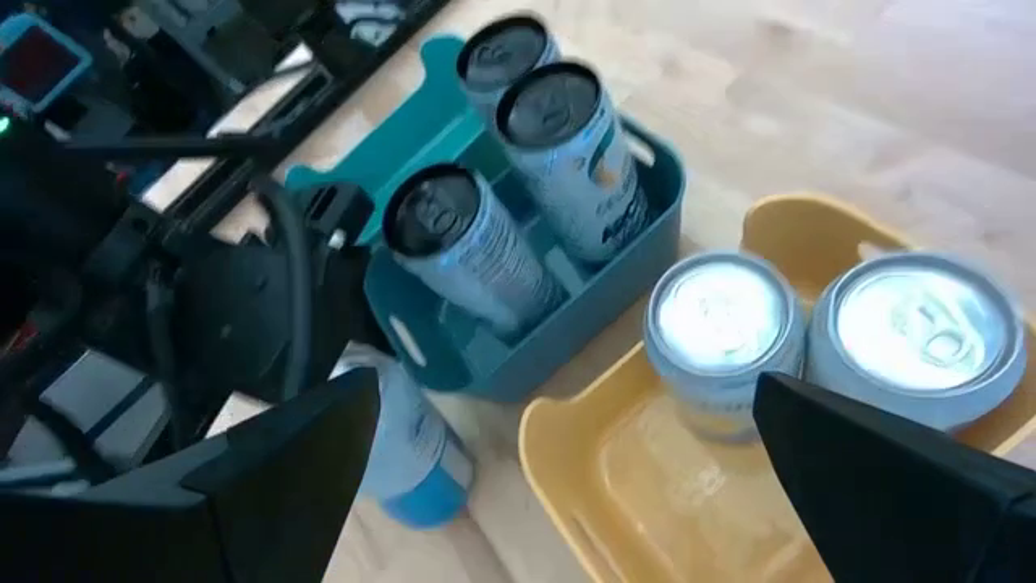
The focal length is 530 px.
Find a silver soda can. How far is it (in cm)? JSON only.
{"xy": [724, 318], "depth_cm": 21.0}
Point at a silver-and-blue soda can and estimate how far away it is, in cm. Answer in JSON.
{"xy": [559, 127], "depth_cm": 24.4}
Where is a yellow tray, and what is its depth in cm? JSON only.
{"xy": [667, 504], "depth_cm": 29.8}
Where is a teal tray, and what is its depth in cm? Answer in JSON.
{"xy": [458, 358], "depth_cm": 39.2}
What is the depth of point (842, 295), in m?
0.20
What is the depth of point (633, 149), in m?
0.35
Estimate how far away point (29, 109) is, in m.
2.13
